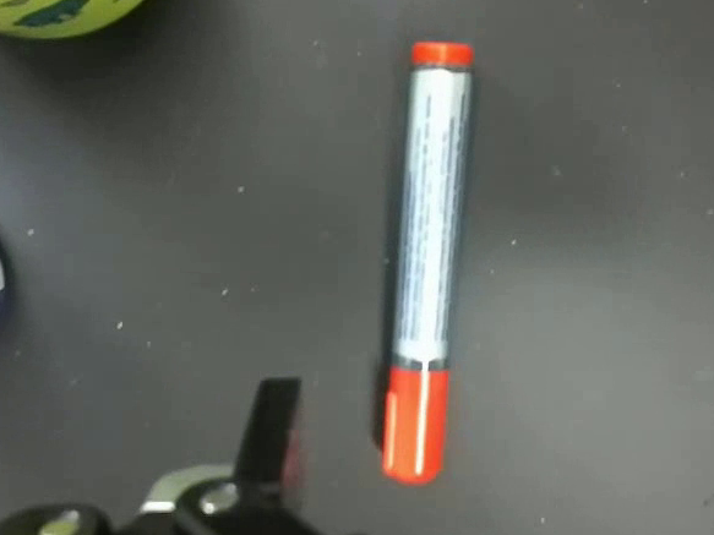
<question>What is the true 3D distance from point x=474, y=396 to point x=345, y=437? [mm]</question>
<answer>43 millimeters</answer>
<question>What is the true 3D distance from point x=327, y=465 to point x=175, y=396? [mm]</question>
<answer>54 millimeters</answer>
<question>What is the true 3D distance from point x=208, y=369 to point x=352, y=152? [mm]</question>
<answer>82 millimeters</answer>
<question>the depth at point x=572, y=405? [mm]</question>
<answer>284 millimeters</answer>
<question>depth of point x=352, y=152
[mm]</question>
<answer>271 millimeters</answer>
<question>What's the depth to point x=345, y=437? [mm]</question>
<answer>287 millimeters</answer>
<question>How far does the camera sit from point x=327, y=465? [mm]</question>
<answer>289 millimeters</answer>
